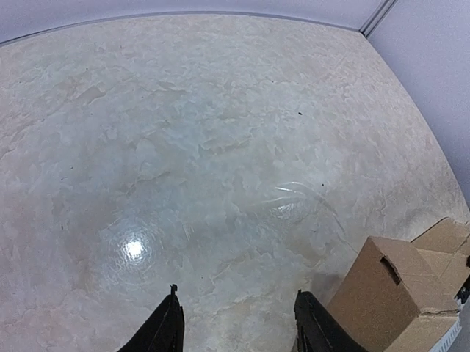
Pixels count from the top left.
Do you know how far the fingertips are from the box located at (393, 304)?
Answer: 0.128 metres
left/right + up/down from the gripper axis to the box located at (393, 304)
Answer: right 0.111 metres, then down 0.058 metres
